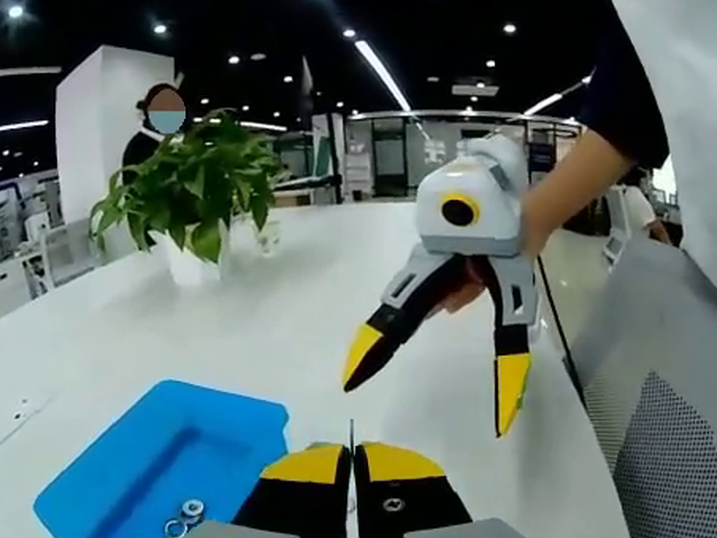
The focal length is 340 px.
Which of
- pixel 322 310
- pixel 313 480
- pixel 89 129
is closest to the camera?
pixel 313 480

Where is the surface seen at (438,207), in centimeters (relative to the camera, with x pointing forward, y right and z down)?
(22.0, 5.4, -4.2)

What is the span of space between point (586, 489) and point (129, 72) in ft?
12.800

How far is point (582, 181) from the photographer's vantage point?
0.846 ft

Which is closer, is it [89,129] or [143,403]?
[143,403]

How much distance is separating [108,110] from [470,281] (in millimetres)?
3467

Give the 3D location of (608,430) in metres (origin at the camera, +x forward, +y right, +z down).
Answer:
(0.219, 0.235, 0.144)

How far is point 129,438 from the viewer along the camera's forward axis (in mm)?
181

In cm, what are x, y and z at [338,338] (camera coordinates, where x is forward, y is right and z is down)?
(39.8, -2.4, 8.4)

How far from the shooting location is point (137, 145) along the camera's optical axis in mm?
1143

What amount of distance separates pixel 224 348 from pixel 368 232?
689 mm

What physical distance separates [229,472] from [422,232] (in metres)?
0.231

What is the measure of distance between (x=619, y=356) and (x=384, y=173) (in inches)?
221.09

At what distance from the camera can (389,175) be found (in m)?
5.589

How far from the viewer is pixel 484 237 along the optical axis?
218mm

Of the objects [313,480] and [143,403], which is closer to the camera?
[313,480]

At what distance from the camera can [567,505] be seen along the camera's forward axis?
0.149 meters

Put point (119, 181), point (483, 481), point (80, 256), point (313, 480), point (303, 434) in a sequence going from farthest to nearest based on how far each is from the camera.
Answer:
point (80, 256) > point (119, 181) > point (303, 434) > point (483, 481) > point (313, 480)

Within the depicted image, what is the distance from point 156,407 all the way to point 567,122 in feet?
21.764

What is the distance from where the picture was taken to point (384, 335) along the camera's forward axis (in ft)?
0.760

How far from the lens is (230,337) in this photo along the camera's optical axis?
16.16 inches

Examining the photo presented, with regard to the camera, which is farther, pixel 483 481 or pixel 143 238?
pixel 143 238

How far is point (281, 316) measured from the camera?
1.533ft
